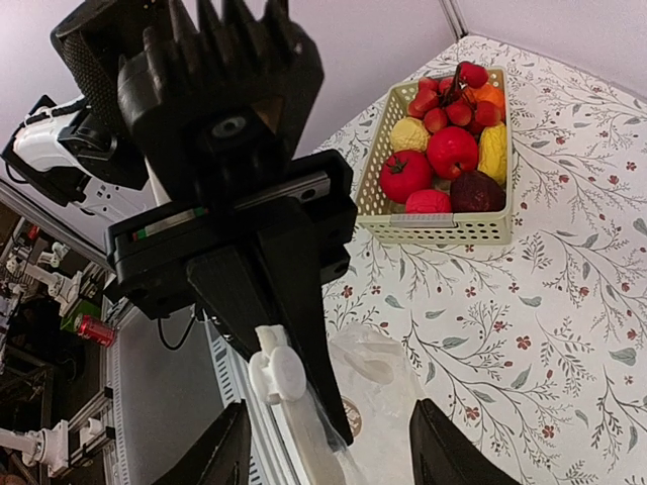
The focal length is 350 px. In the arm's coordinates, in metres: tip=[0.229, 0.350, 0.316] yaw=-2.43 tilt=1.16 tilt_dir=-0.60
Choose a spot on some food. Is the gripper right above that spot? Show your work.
Food: at (407, 172)
Spot straight below the gripper: (329, 417)
Offset right in the picture ≈ -0.007 m (measured parallel to the ground, though from here the point appears right of the landing spot)
Offset up in the picture ≈ 0.338 m
Picture right, in the arm's axes = (cos(yaw), sin(yaw)) = (cos(-2.43), sin(-2.43)) = (-0.757, -0.653)
Picture up, in the arm's axes = (-sin(yaw), cos(yaw)) = (0.653, -0.757)
Move = offset right × picture right + offset up × picture up = -0.007 × (-0.757, -0.653) + 0.338 × (0.653, -0.757) = (0.226, -0.251) m
Target = tip + move = (0.229, 0.350) + (0.226, -0.251) = (0.455, 0.099) m
Length of the move = √(0.226² + (-0.251)²) = 0.338 m
Lined up (within 0.02 m)? 0.338 ≥ 0.02, so no
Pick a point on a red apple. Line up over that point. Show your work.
Red apple: at (452, 149)
Spot straight below the gripper: (329, 417)
Offset right in the picture ≈ 0.064 m
Offset up in the picture ≈ 0.350 m
Picture right, in the arm's axes = (cos(yaw), sin(yaw)) = (cos(-2.43), sin(-2.43)) = (-0.757, -0.653)
Picture up, in the arm's axes = (-sin(yaw), cos(yaw)) = (0.653, -0.757)
Move = offset right × picture right + offset up × picture up = 0.064 × (-0.757, -0.653) + 0.350 × (0.653, -0.757) = (0.180, -0.307) m
Target = tip + move = (0.229, 0.350) + (0.180, -0.307) = (0.409, 0.043) m
Length of the move = √(0.180² + (-0.307)²) = 0.356 m
Lined up to begin with (within 0.02 m)? 0.356 ≥ 0.02, so no
